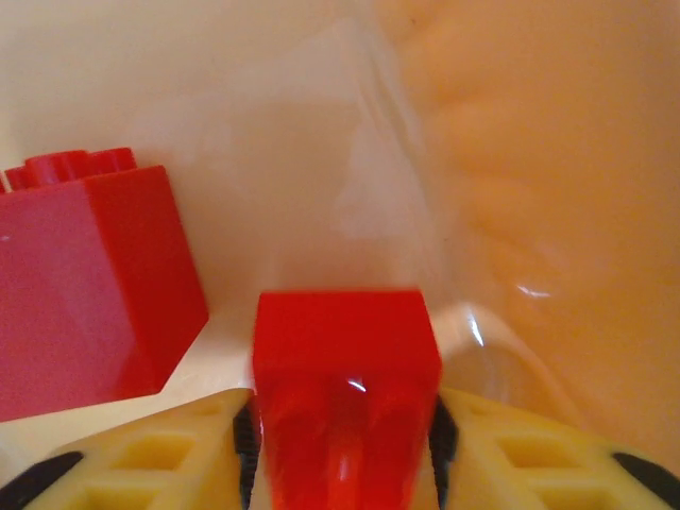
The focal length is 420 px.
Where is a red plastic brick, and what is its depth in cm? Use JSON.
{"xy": [345, 350], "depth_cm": 7.8}
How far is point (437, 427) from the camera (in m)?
0.090
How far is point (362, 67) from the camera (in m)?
0.091
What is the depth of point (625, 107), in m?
0.095
